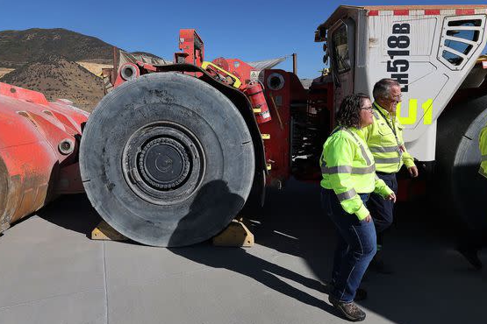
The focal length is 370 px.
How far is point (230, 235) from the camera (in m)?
3.447
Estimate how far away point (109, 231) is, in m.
3.592
